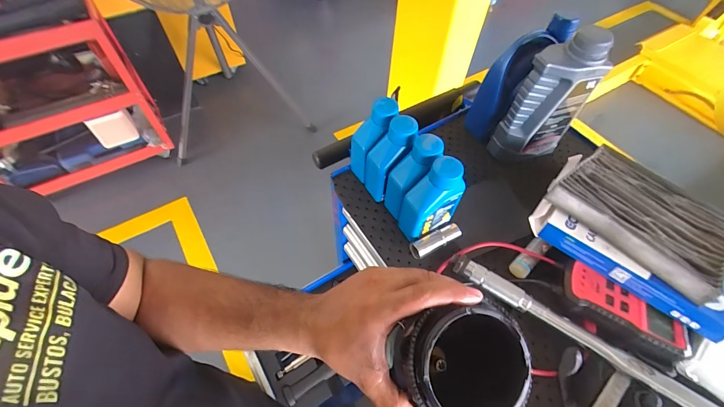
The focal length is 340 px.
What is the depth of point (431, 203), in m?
0.45
